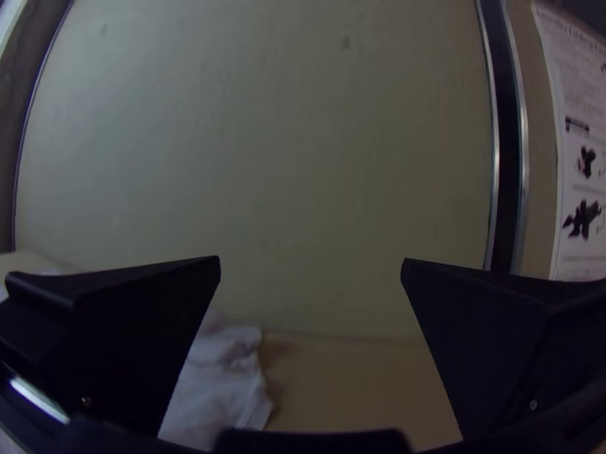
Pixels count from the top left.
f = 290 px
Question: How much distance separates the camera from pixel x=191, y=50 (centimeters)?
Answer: 59.2

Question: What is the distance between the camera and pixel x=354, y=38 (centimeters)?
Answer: 56.0

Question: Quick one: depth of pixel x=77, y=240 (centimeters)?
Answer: 64.2

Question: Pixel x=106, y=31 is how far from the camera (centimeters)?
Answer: 61.1

